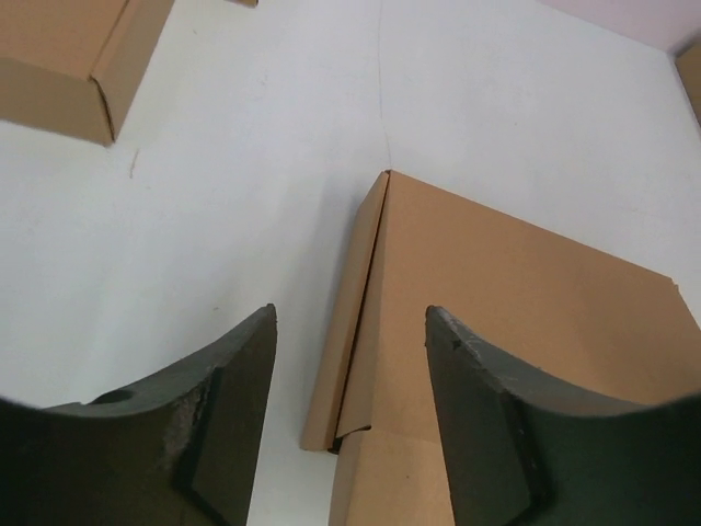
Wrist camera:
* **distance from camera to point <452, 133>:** 42.1 cm
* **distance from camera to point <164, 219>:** 29.7 cm
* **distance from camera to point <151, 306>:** 27.3 cm
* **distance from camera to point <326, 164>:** 35.9 cm
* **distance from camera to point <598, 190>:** 45.8 cm
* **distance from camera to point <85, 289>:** 26.5 cm
